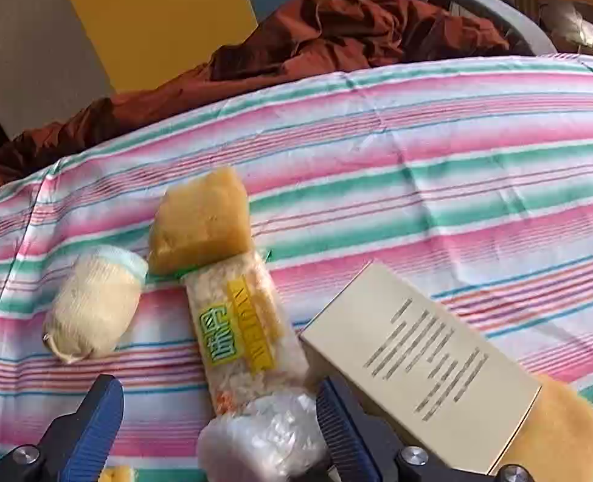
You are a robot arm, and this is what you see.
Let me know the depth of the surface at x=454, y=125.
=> That's 0.288 m.
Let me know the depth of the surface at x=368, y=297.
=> The surface at x=368, y=297 sits about 0.155 m away.
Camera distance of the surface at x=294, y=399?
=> 0.144 m from the camera.
